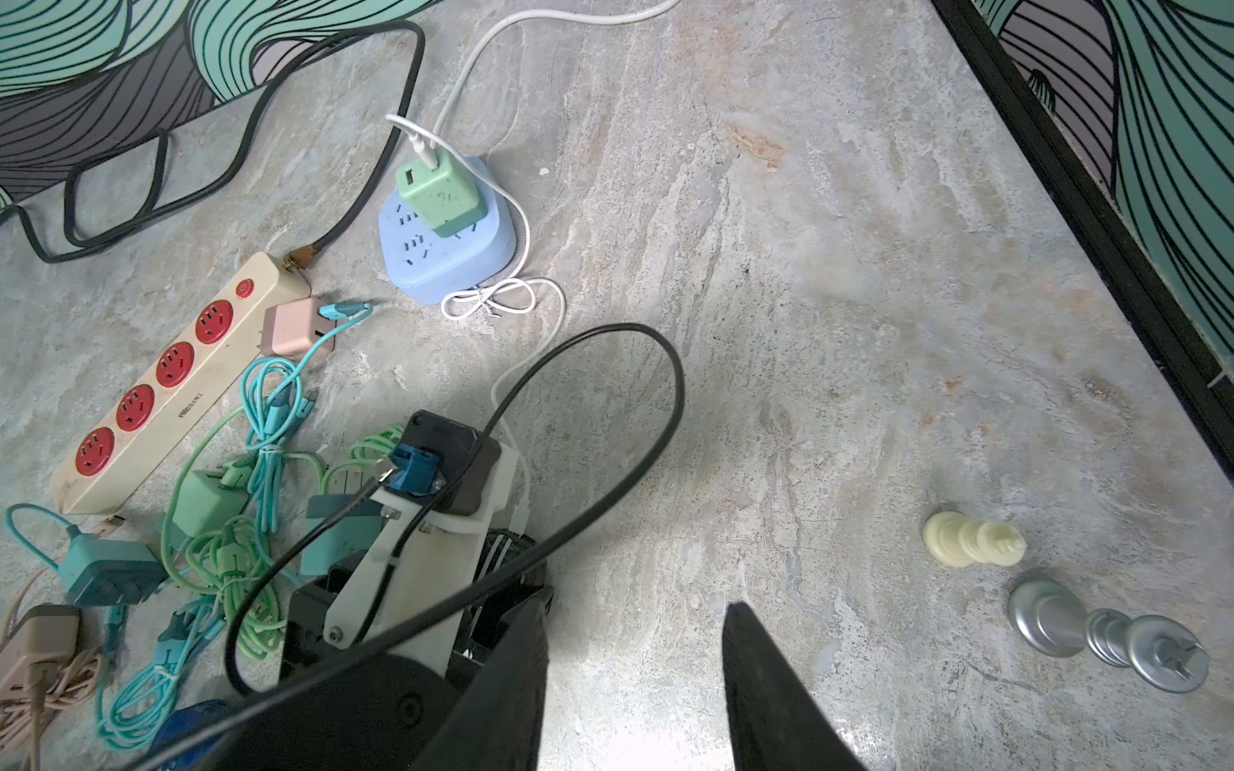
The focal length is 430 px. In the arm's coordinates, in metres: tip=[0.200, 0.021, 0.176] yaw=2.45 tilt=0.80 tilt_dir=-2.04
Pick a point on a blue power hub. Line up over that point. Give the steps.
Blue power hub: at (460, 267)
Where the gripper would land: (693, 567)
Offset right in the image ≈ -0.166 m
Offset up in the image ≈ 0.196 m
Image right, in the arm's axes = (cos(yaw), sin(yaw)) = (cos(2.45), sin(2.45)) = (-0.770, 0.638)
Image up, in the arm's axes = (-sin(yaw), cos(yaw)) = (-0.638, -0.770)
Move = offset right * image right + offset up * image up = -0.166 * (-0.770, 0.638) + 0.196 * (-0.638, -0.770) = (0.003, -0.257) m
Target = tip + move = (0.200, 0.021) + (0.003, -0.257) = (0.203, -0.236) m
Length of the move = sqrt(0.003^2 + (-0.257)^2) = 0.257 m
Lined up already (within 0.02 m)? 0.257 >= 0.02, so no
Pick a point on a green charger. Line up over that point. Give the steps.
Green charger: at (441, 193)
Where the gripper would land: (693, 567)
Offset right in the image ≈ -0.159 m
Offset up in the image ≈ 0.224 m
Image right, in the arm's axes = (cos(yaw), sin(yaw)) = (cos(2.45), sin(2.45)) = (-0.770, 0.638)
Image up, in the arm's axes = (-sin(yaw), cos(yaw)) = (-0.638, -0.770)
Move = offset right * image right + offset up * image up = -0.159 * (-0.770, 0.638) + 0.224 * (-0.638, -0.770) = (-0.020, -0.274) m
Target = tip + move = (0.200, 0.021) + (-0.020, -0.274) = (0.180, -0.253) m
Length of the move = sqrt((-0.020)^2 + (-0.274)^2) = 0.275 m
Lined up already (within 0.02 m)? 0.275 >= 0.02, so no
